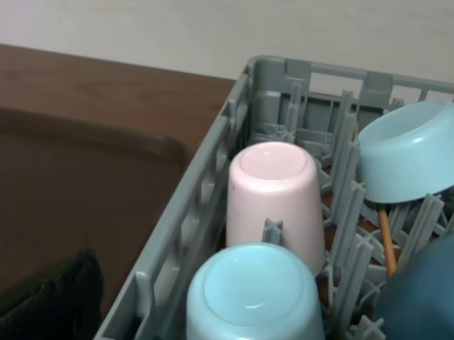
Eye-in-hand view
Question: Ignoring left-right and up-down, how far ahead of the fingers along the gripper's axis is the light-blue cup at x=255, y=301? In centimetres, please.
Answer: 4.4 centimetres.

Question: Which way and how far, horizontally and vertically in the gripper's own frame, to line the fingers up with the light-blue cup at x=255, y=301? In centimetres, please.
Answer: 1.0 centimetres left, then 5.6 centimetres down.

